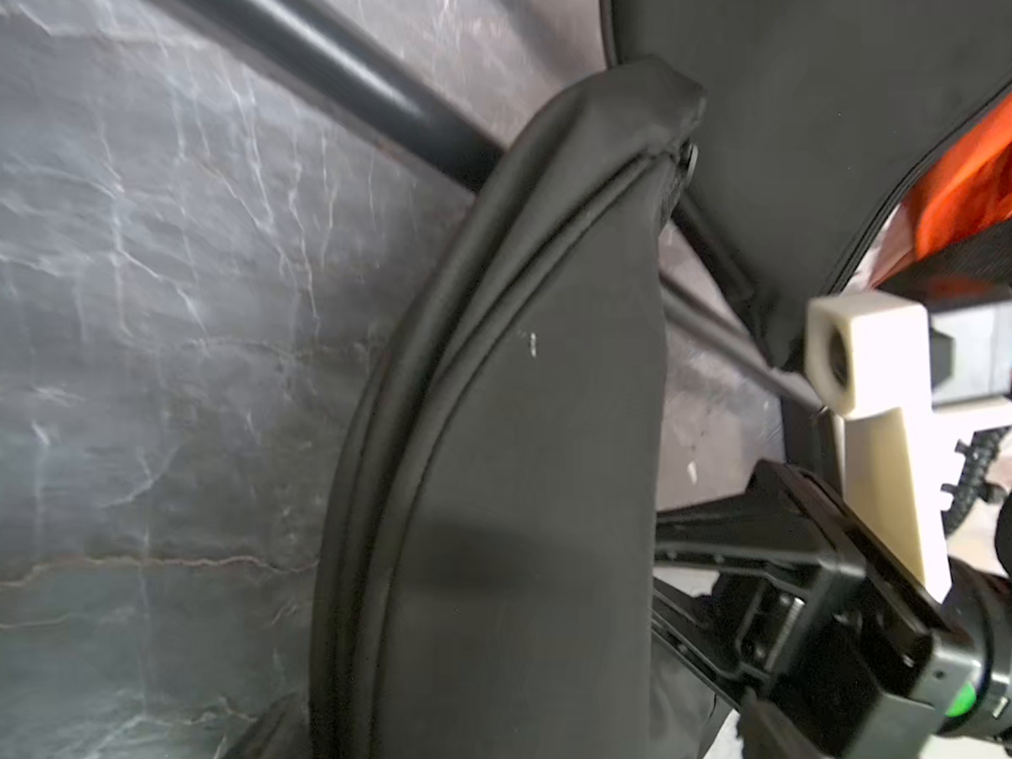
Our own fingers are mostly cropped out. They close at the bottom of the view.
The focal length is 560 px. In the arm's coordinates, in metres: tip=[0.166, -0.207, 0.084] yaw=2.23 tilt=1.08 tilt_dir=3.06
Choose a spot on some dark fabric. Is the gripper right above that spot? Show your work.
Dark fabric: pixel (856, 26)
Spot straight below the gripper: (303, 672)
Error right in the picture ≈ 0.125 m
Error up in the picture ≈ 0.203 m
Picture right, in the arm's axes = (cos(yaw), sin(yaw)) = (cos(2.23), sin(2.23)) = (-0.612, 0.790)
Picture up, in the arm's axes = (-sin(yaw), cos(yaw)) = (-0.790, -0.612)
Move = error right × picture right + error up × picture up = 0.125 × (-0.612, 0.790) + 0.203 × (-0.790, -0.612) = (-0.237, -0.025) m
New position = tip + move = (0.166, -0.207) + (-0.237, -0.025) = (-0.071, -0.232) m
Length of the move = √((-0.237)² + (-0.025)²) = 0.238 m
Lined up (within 0.02 m)? 0.238 ≥ 0.02, so no
